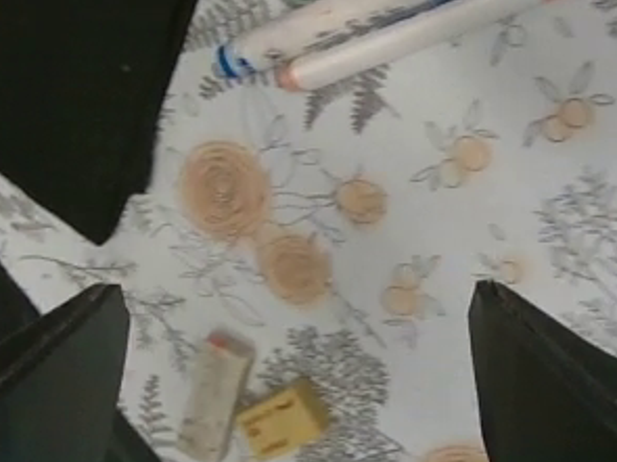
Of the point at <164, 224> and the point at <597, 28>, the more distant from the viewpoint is the point at <164, 224>.
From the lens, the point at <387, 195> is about 29 centimeters away.
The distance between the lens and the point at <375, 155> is 29 centimeters.
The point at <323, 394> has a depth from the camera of 33 centimeters.
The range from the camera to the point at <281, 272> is 32 centimeters.
